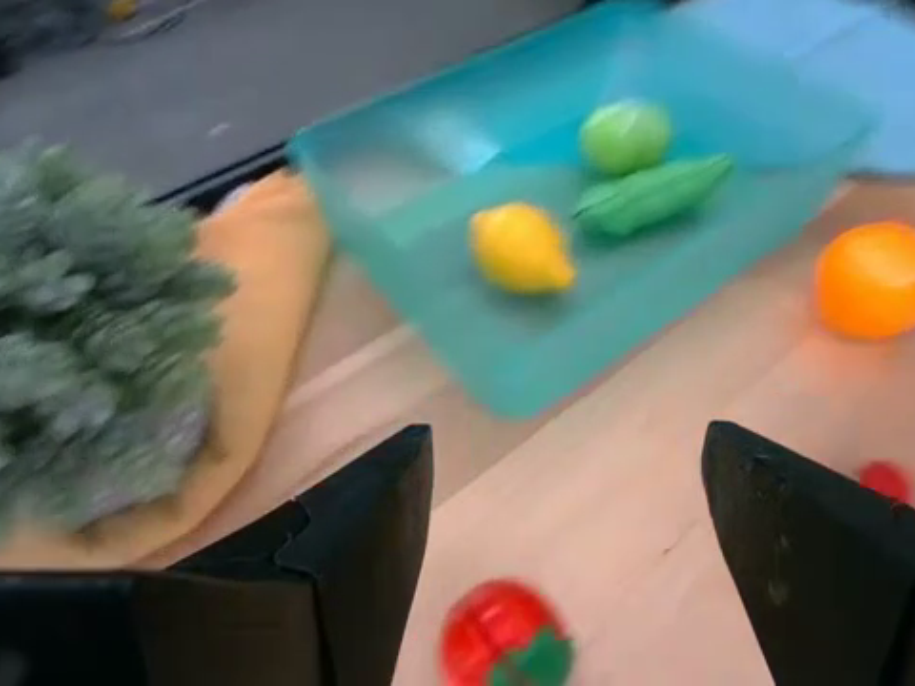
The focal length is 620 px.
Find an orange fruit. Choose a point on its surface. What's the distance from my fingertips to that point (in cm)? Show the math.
Where the fingertips would meet: at (556, 457), depth ≈ 11.0 cm
Orange fruit: at (881, 267), depth ≈ 28.8 cm
Forward = object depth − fingertip depth = 28.8 − 11.0 = 17.8 cm
Right of the fingertips ≈ 16.9 cm
Down from the fingertips ≈ -5.7 cm
Straight-line distance = √(forward² + right² + down²) = √(17.8² + 16.9² + (-5.7)²) = 25.2 cm
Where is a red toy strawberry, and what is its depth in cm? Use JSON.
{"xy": [508, 648], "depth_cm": 19.3}
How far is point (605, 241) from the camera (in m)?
0.357
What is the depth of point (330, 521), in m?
0.074
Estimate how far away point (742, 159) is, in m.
0.395
